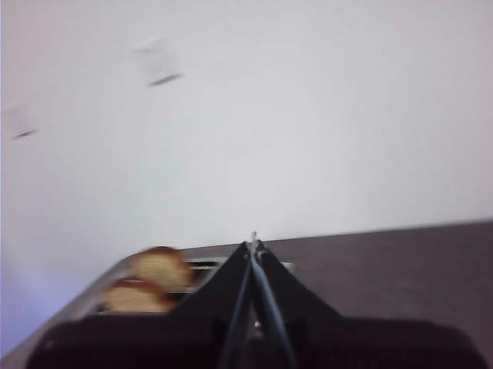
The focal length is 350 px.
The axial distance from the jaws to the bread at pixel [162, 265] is 316mm.
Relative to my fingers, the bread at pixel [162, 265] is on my left.
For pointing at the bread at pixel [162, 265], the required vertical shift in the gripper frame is down.
